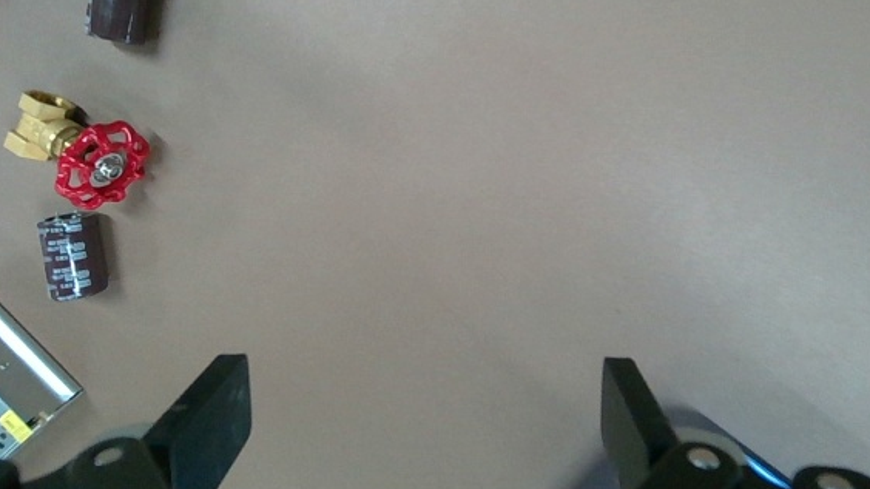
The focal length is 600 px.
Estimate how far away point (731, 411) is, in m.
0.362
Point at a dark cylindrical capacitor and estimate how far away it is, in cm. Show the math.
Position in the image: (76, 264)
Edges: (67, 215), (81, 296)
Size in pixels = sqrt((81 - 67)^2 + (296 - 215)^2) = 82 px
True size ≈ 4.7 cm
Distance = focal length * true size / size in pixels = 600 * 4.7 / 82 = 34.4 cm
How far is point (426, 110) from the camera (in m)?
0.344
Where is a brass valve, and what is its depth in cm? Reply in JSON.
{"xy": [48, 130], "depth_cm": 32.7}
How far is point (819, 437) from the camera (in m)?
0.363
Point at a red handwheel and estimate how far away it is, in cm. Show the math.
Position in the image: (99, 165)
Edges: (71, 200), (133, 129)
Size in pixels = sqrt((133 - 71)^2 + (200 - 129)^2) = 94 px
True size ≈ 4.8 cm
Distance = focal length * true size / size in pixels = 600 * 4.8 / 94 = 30.6 cm
